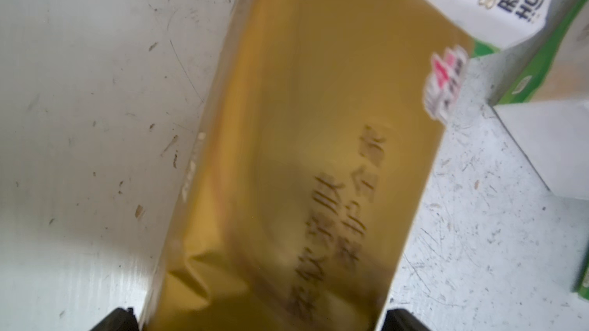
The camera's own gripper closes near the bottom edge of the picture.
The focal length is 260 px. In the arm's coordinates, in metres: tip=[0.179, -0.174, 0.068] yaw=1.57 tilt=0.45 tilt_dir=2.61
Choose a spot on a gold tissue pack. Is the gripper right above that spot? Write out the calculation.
Gold tissue pack: pixel (313, 144)
Where the gripper would land: (236, 256)
Gap right in the picture ~ 0.012 m
Gap up in the picture ~ 0.060 m
Picture right, in the arm's axes = (cos(yaw), sin(yaw)) = (cos(1.57), sin(1.57)) = (0.001, 1.000)
Picture up, in the arm's axes = (-sin(yaw), cos(yaw)) = (-1.000, 0.001)
Move = gap right * picture right + gap up * picture up = 0.012 * (0.001, 1.000) + 0.060 * (-1.000, 0.001) = (-0.060, 0.012) m
Goal = tip + move = (0.179, -0.174) + (-0.060, 0.012) = (0.119, -0.162) m
Length of the move = sqrt((-0.060)**2 + 0.012**2) = 0.061 m
Lined up (within 0.02 m)? 0.061 >= 0.02, so no
